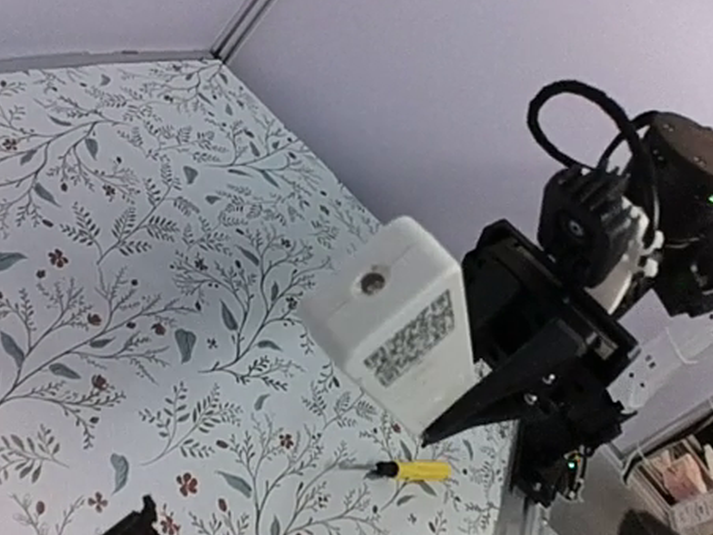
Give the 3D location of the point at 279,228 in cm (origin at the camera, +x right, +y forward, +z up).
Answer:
(-8.9, 62.3, 4.6)

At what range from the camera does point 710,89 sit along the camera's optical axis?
2.037ft

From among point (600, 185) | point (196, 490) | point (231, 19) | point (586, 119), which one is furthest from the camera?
point (231, 19)

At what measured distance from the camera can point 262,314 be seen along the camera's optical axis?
507 mm

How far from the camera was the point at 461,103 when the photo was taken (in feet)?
2.514

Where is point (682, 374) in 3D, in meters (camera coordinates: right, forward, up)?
(0.544, 0.776, -0.180)

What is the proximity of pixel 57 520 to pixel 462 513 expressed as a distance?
38.8 centimetres

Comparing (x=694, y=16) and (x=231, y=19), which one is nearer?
(x=694, y=16)

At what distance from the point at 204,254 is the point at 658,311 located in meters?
0.633

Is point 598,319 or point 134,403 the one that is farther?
point 134,403

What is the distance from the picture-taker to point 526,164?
0.759 metres

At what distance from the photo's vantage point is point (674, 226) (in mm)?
252

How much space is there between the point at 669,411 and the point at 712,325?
1.247 ft

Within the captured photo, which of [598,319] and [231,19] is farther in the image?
[231,19]

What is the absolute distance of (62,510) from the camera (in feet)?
0.879

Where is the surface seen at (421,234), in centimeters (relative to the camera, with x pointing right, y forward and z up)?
(1.4, 11.8, 0.7)

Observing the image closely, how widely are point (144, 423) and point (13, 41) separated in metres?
0.441

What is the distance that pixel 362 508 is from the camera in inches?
16.81

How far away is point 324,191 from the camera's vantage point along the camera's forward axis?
0.758m

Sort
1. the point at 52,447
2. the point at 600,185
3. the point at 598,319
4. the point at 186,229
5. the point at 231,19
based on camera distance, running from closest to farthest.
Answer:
the point at 600,185
the point at 598,319
the point at 52,447
the point at 186,229
the point at 231,19

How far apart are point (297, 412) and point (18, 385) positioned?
236 millimetres

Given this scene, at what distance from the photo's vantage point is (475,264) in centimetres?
27.4

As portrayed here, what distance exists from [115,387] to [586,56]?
0.707 metres
